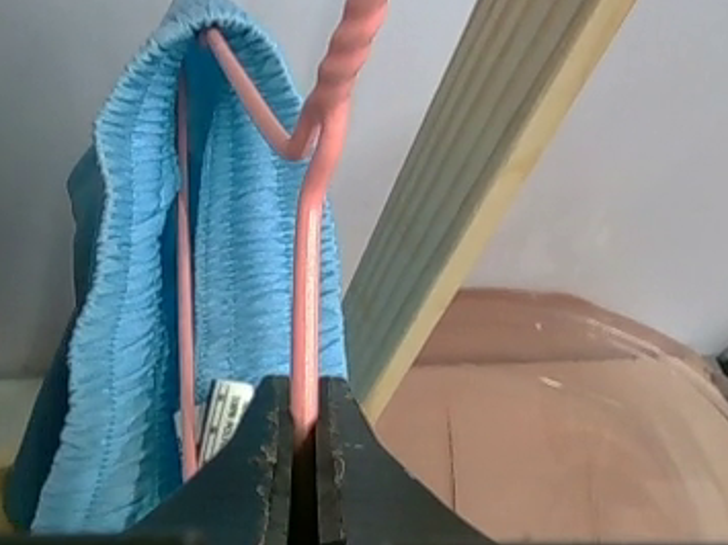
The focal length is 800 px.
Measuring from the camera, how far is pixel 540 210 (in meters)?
0.650

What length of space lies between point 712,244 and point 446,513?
0.741 meters

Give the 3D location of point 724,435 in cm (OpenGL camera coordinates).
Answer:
(35.2, -16.0, -78.9)

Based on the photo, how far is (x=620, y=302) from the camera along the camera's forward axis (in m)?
0.800

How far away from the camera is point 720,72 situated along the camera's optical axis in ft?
1.871

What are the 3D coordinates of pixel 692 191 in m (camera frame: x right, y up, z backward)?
(0.271, 0.065, -0.676)

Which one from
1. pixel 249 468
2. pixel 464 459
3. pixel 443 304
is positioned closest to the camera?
pixel 249 468

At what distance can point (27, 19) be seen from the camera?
1.345 ft

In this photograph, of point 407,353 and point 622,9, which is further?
point 407,353

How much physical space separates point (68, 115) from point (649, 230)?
0.490 metres

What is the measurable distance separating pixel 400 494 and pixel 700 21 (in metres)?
0.519

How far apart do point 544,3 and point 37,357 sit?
1.756 ft

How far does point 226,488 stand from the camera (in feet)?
0.296

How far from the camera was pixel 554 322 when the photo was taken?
754 mm

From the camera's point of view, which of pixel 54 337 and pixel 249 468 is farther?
pixel 54 337

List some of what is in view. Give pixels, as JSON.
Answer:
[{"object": "pink hanger", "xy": [320, 169]}, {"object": "blue shorts", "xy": [146, 271]}]

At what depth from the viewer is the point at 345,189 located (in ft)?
1.884

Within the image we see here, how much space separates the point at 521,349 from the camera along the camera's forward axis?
0.779 metres
